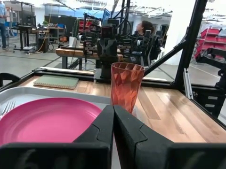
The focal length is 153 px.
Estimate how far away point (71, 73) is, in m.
0.80
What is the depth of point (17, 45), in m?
5.62
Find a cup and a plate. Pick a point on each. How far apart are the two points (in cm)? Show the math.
Cup: pixel (127, 89), depth ~ 39.5 cm
Plate: pixel (45, 119), depth ~ 41.8 cm
Offset in the image plane ~ 23.6 cm
Depth offset = 41.8 - 39.5 = 2.3 cm
Distance = sqrt(offset in the image plane**2 + depth offset**2) = sqrt(23.6**2 + 2.3**2) = 23.7 cm
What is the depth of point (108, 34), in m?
0.57
